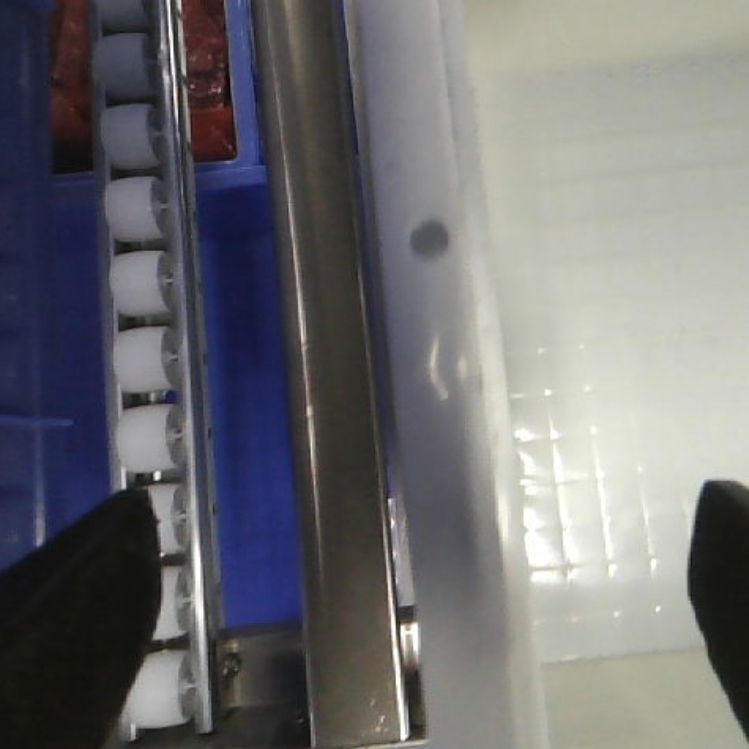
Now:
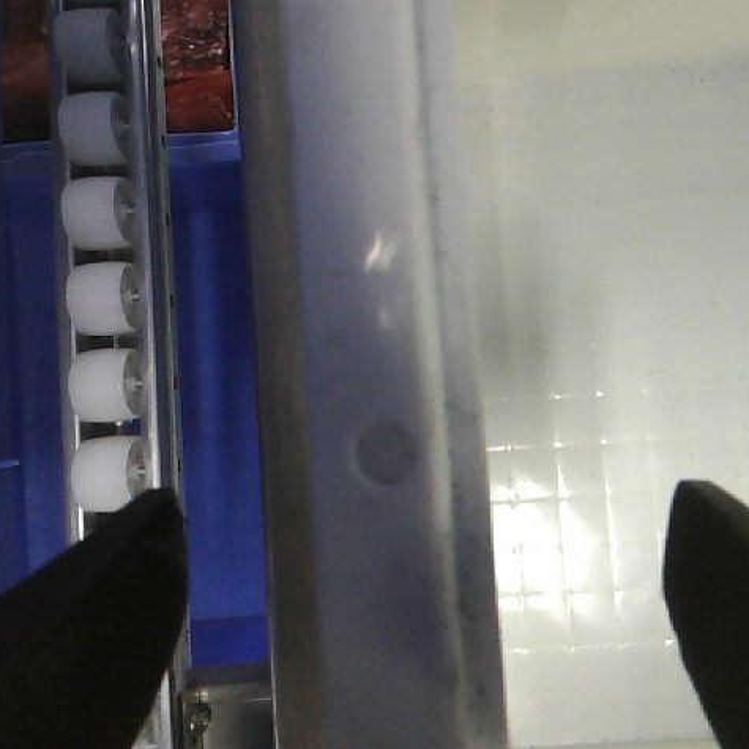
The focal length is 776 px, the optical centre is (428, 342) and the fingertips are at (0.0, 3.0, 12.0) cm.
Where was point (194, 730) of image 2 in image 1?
[227, 675]
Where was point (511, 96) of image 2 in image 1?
[494, 97]
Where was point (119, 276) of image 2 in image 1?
[155, 263]
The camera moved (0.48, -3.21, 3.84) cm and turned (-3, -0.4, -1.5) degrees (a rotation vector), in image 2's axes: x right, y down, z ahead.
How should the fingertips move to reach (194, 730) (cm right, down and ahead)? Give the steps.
Match in image 1: (227, 675)
Lens distortion: small
With the camera's turn undone = (227, 675) rotated by (3, 0.4, 1.5) degrees = (229, 622)
Parallax in y = 622 - 730 = -108 px
Pixels from centre = 622 - 342 = 280 px
Depth = (focal length × move down - pixels from centre × move ahead) / parallax = (776 × (-3.21) - 280 × 3.84) / (-108) = (-2490.96 - 1075.2) / (-108) = -3566.16 / (-108) = 33.0 cm
Right of the camera ≈ -9.8 cm
Down from the camera ≈ 16.4 cm
Offset = (right, down, depth) - fingertips = (-9.8, 16.4, 33.0) - (0.0, 3.0, 12.0) = (-9.8, 13.4, 21.0) cm
Is that point where the fingertips would close? no
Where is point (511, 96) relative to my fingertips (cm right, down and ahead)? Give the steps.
Match in image 1: (494, 97)
Lens distortion: small
With the camera's turn undone = (494, 97) rotated by (3, 0.4, 1.5) degrees = (508, 53)
Parallax in y = 53 - 96 = -43 px
Pixels from centre = 53 - 342 = -289 px
Depth = (focal length × move down - pixels from centre × move ahead) / parallax = (776 × (-3.21) - (-289) × 3.84) / (-43) = (-2490.96 - (-1109.76)) / (-43) = -1381.2 / (-43) = 32.1 cm
Right of the camera = (x - centre x) × depth / focal length = (511 - 428) × 32.1 / 776 = 3.4 cm
Down from the camera = (y - centre y) × depth / focal length = (96 - 342) × 32.1 / 776 = -10.2 cm
Offset = (right, down, depth) - fingertips = (3.4, -10.2, 32.1) - (0.0, 3.0, 12.0) = (3.4, -13.2, 20.1) cm
Is that point where the fingertips would close? no
